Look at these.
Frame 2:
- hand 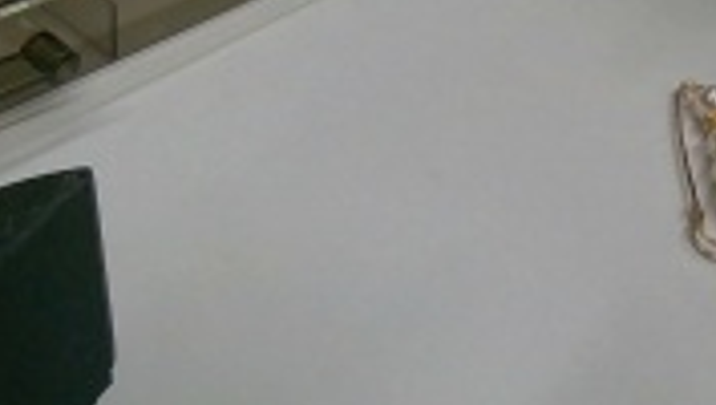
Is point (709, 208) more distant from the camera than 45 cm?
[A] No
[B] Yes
[A]
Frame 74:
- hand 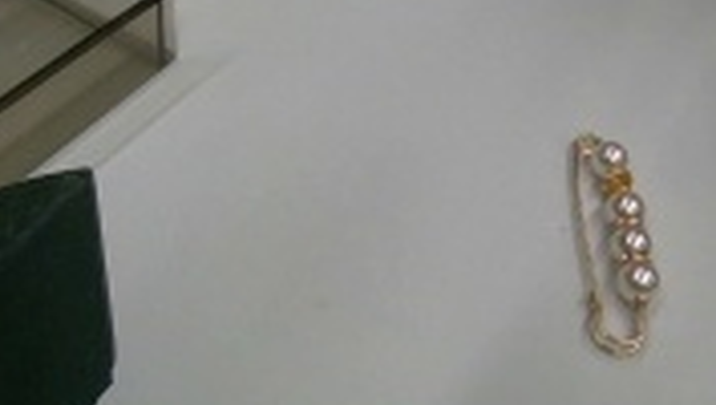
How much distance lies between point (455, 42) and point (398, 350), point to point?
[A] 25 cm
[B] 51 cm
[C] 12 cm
[C]
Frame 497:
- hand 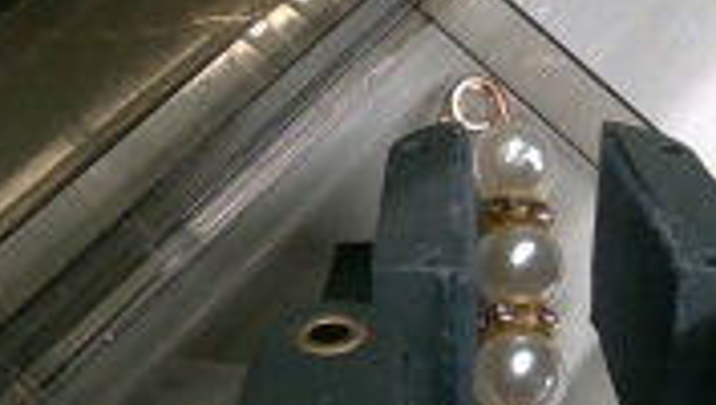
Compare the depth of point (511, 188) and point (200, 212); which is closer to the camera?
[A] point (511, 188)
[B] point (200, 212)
[A]
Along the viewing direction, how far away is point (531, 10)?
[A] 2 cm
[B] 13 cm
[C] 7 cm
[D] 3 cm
[B]
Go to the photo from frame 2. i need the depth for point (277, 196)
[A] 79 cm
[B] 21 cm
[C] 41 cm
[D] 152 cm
[B]
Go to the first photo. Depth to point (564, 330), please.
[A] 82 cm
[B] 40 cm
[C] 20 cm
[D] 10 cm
[C]
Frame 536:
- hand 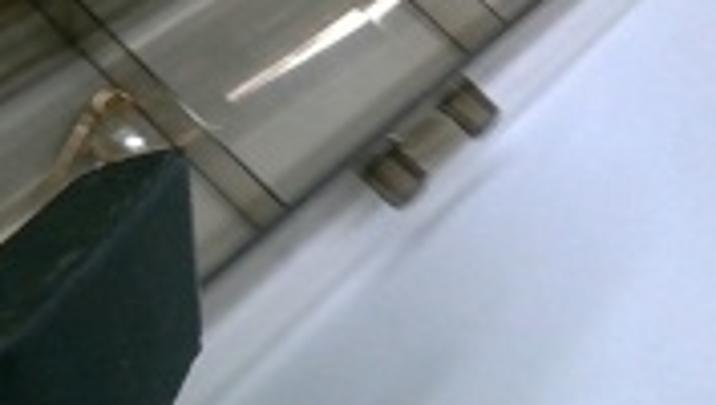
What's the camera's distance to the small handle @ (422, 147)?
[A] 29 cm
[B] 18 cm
[B]
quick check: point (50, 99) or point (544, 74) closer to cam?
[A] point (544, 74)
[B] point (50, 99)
[B]
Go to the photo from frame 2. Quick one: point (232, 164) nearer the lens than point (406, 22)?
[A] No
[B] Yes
[B]
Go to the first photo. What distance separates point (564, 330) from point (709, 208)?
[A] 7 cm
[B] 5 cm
[A]
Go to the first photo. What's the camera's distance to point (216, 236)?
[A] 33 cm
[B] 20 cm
[B]
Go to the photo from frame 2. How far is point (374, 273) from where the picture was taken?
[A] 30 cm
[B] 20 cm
[B]
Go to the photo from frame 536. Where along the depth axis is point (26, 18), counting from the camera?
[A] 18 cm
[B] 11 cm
[A]
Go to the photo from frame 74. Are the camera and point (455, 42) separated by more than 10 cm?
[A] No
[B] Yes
[B]
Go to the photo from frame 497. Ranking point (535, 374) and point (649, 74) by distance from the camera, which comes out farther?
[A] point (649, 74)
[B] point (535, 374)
[A]
